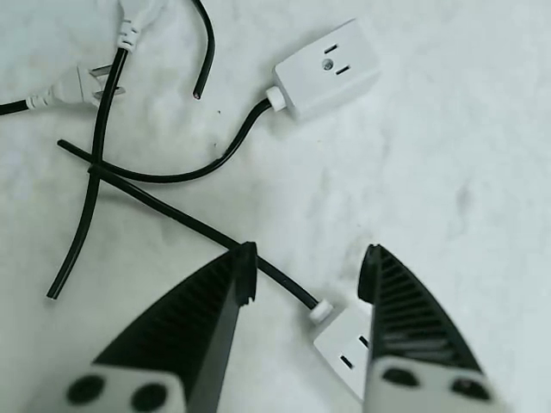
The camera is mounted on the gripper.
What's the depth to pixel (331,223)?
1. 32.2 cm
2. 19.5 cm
2.
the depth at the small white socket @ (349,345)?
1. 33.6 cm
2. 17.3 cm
2.
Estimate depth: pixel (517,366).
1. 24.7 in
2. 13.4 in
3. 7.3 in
3.
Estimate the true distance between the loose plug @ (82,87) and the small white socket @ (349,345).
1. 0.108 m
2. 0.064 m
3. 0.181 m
3.
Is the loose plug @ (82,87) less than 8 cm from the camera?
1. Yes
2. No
2.
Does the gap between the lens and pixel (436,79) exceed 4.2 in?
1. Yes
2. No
1.
